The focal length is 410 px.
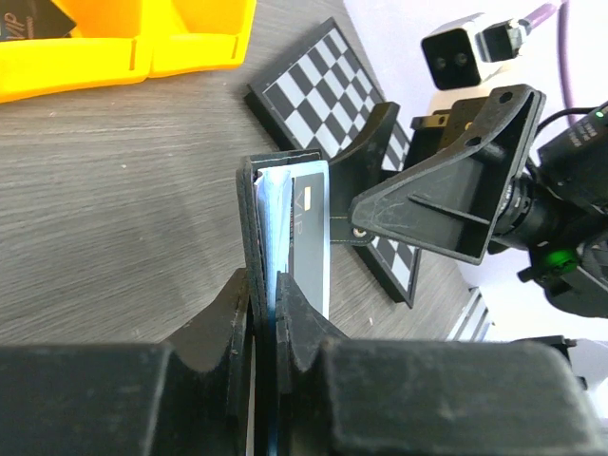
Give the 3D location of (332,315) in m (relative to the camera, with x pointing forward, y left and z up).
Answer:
(0.407, -0.026, -0.086)

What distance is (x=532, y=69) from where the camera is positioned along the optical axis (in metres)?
0.655

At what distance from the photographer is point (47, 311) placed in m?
0.207

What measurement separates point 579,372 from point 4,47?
535mm

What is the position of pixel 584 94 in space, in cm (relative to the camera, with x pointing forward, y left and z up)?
(63.2, -40.7, 19.5)

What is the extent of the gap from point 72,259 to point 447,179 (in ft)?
0.708

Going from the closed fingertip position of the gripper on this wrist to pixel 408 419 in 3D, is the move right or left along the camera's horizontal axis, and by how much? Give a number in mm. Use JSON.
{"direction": "right", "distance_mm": 24}

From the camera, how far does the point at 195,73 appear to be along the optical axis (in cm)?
36.7

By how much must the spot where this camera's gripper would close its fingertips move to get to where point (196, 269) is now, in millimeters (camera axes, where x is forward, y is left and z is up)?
(146, 63, -11)

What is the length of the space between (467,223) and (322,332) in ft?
0.567

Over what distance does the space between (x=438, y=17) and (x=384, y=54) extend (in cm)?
10.3

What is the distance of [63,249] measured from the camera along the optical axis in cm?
22.4

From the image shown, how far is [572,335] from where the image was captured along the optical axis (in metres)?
0.728

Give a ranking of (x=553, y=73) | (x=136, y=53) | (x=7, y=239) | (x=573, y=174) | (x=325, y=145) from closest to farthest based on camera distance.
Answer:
(x=7, y=239) < (x=136, y=53) < (x=573, y=174) < (x=325, y=145) < (x=553, y=73)

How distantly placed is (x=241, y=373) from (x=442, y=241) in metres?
0.176

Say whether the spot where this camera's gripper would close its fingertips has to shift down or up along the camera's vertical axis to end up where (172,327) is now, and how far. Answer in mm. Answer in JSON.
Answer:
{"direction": "down", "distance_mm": 47}

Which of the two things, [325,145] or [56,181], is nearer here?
[56,181]

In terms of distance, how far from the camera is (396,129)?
669mm

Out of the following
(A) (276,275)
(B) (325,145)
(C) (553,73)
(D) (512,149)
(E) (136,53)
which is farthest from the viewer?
(C) (553,73)

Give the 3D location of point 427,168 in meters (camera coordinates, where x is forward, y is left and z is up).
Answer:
(0.219, -0.063, 0.031)

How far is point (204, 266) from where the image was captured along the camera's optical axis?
30.2cm

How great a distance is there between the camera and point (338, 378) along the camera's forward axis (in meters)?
0.033

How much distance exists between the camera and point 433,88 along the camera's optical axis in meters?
0.731

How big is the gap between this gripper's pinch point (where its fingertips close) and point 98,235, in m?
0.147

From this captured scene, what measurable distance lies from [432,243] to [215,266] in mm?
161

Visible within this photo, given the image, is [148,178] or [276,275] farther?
[148,178]
